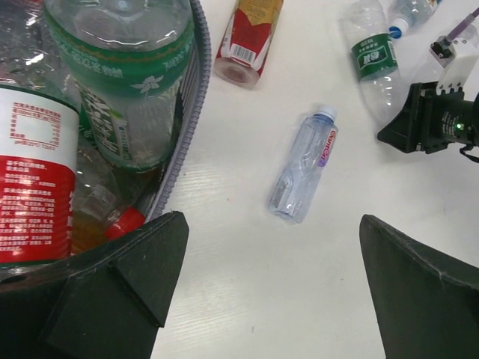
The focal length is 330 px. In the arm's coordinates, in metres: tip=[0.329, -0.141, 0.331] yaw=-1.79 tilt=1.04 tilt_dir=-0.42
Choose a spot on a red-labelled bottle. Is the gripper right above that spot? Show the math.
Red-labelled bottle: pixel (5, 172)
Going straight down, the gripper lands at: (206, 221)
Error right in the picture ~ -0.122 m
Error up in the picture ~ 0.021 m
Picture right, in the arm's axes = (cos(yaw), sin(yaw)) = (cos(-1.79), sin(-1.79)) = (-0.217, -0.976)
Picture up, in the arm's axes = (-sin(yaw), cos(yaw)) = (0.976, -0.217)
Move = error right * picture right + error up * picture up = -0.122 * (-0.217, -0.976) + 0.021 * (0.976, -0.217) = (0.047, 0.115) m
Target = tip + move = (0.329, -0.141) + (0.047, 0.115) = (0.376, -0.026) m
Distance to move = sqrt(0.047**2 + 0.115**2) = 0.124 m
Lined up (within 0.02 m)? 0.124 >= 0.02, so no
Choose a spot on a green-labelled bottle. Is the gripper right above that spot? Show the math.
Green-labelled bottle: pixel (129, 75)
Going straight down, the gripper lands at: (206, 221)
Error right in the picture ~ -0.067 m
Error up in the picture ~ 0.066 m
Picture right, in the arm's axes = (cos(yaw), sin(yaw)) = (cos(-1.79), sin(-1.79)) = (-0.217, -0.976)
Picture up, in the arm's axes = (-sin(yaw), cos(yaw)) = (0.976, -0.217)
Move = error right * picture right + error up * picture up = -0.067 * (-0.217, -0.976) + 0.066 * (0.976, -0.217) = (0.079, 0.051) m
Target = tip + move = (0.329, -0.141) + (0.079, 0.051) = (0.408, -0.090) m
Distance to move = sqrt(0.079**2 + 0.051**2) = 0.094 m
Lined up (within 0.02 m)? 0.094 >= 0.02, so no
